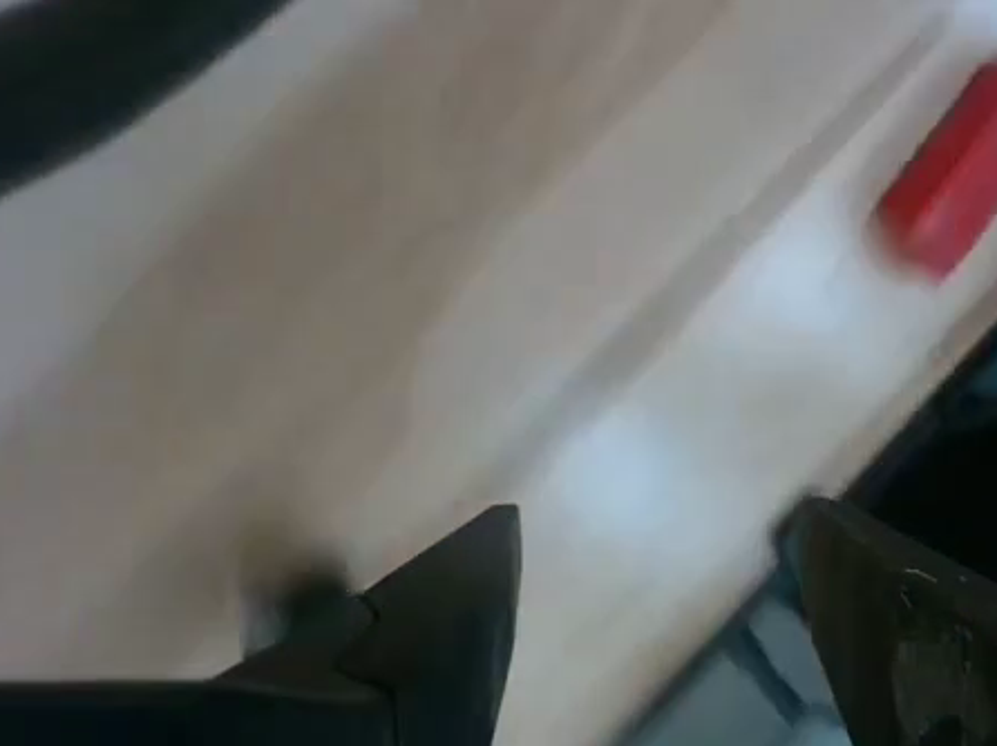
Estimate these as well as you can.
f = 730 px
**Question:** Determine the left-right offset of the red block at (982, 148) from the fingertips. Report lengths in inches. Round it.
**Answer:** right by 4 inches

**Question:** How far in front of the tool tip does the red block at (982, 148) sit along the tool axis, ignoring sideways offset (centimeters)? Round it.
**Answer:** roughly 13 centimeters

